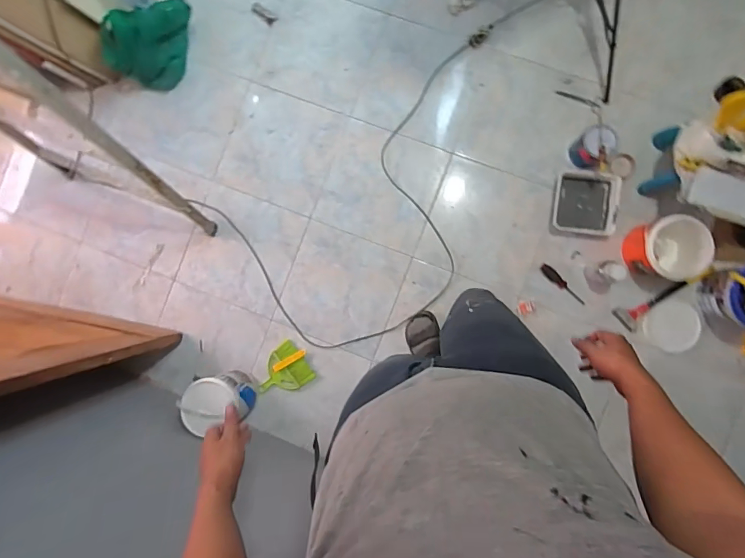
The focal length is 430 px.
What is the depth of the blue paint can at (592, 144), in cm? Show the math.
Edge pixels: (573, 166), (613, 129)
True size ≈ 17.7 cm
Size in the image = √((613 − 573)² + (166 − 129)²) = 54 px
Distance = focal length × true size / size in the image = 430 × 17.7 / 54 = 140.9 cm
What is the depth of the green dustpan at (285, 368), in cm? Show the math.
Edge pixels: (267, 371), (315, 371)
True size ≈ 17.4 cm
Size in the image = 315 − 267 = 48 px
Distance = focal length × true size / size in the image = 430 × 17.4 / 48 = 155.9 cm
